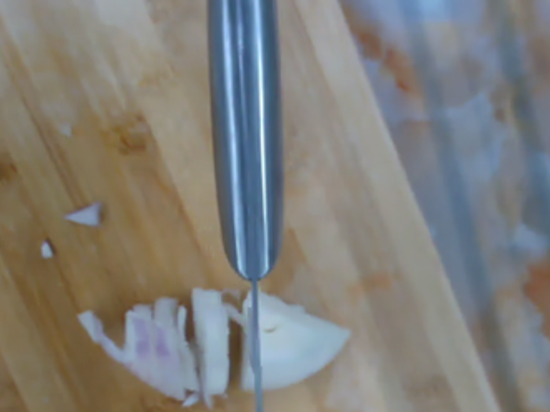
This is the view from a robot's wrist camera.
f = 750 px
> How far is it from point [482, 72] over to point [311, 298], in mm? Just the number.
135
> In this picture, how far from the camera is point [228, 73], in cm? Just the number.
15.6
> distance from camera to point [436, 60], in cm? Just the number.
36.0
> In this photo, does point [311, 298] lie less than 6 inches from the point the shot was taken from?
no
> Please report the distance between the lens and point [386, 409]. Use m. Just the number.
0.350
